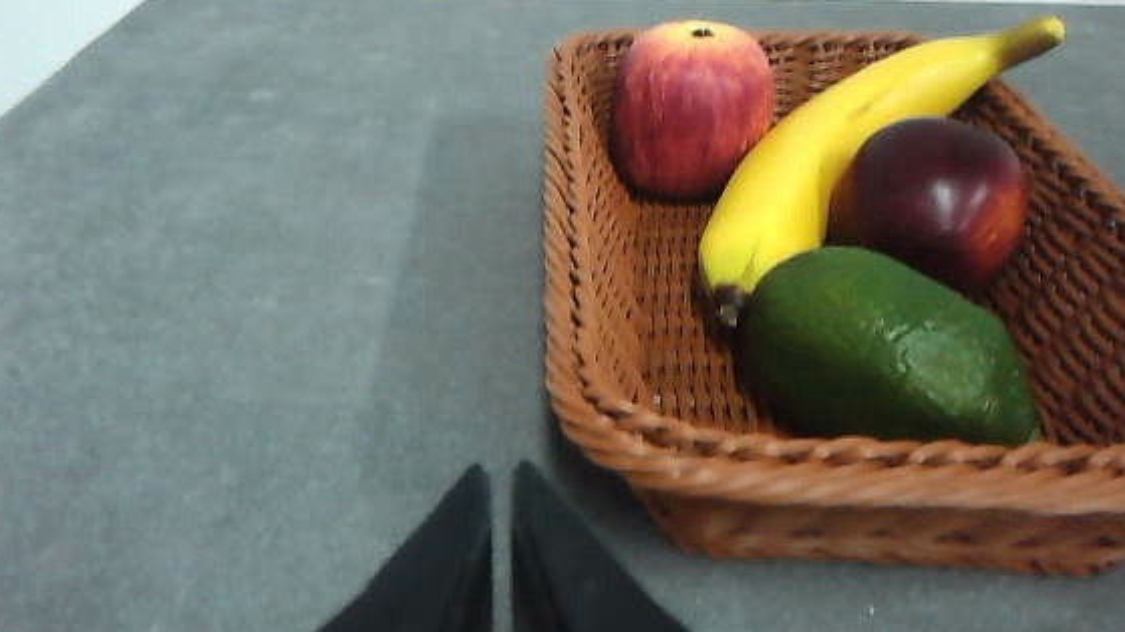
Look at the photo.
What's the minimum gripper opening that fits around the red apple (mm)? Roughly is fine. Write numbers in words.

Sixty-eight millimetres.

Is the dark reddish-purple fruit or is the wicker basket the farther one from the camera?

The dark reddish-purple fruit.

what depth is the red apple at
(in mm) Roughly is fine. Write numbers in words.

Three hundred seventy-five millimetres.

